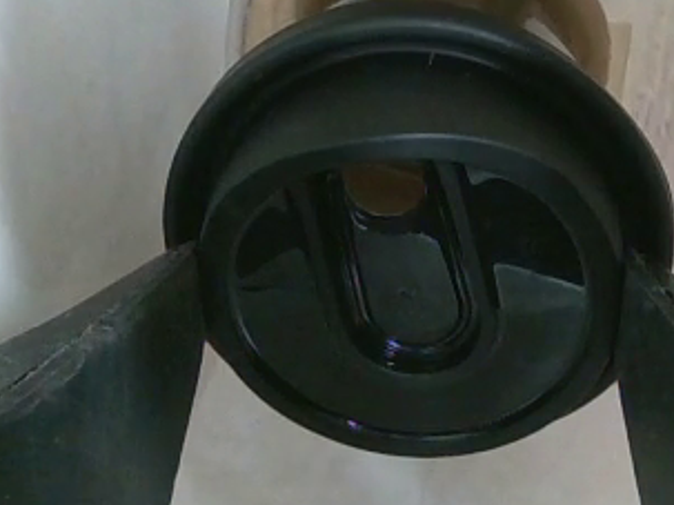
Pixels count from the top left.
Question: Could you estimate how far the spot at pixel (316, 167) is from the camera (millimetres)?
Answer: I'd estimate 130 millimetres.

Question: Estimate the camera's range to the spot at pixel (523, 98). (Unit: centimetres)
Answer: I'd say 13.7 centimetres.

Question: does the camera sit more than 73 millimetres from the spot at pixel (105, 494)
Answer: Yes

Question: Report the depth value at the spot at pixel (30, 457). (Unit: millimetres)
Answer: The spot at pixel (30, 457) sits about 92 millimetres away.

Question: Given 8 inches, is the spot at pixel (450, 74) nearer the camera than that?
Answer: Yes

